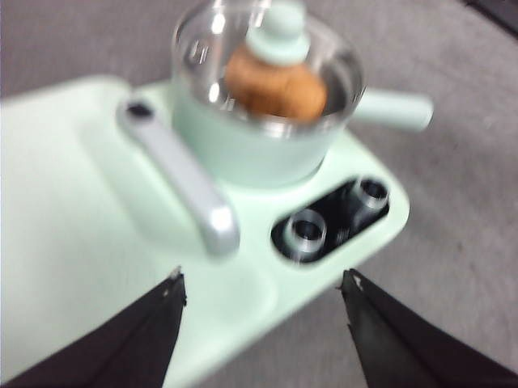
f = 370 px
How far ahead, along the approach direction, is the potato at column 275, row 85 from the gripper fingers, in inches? 7.6 in
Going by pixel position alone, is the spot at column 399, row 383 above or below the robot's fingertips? below
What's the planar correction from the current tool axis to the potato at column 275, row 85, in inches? right by 0.3 in, up by 2.0 in
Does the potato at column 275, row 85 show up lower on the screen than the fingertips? no
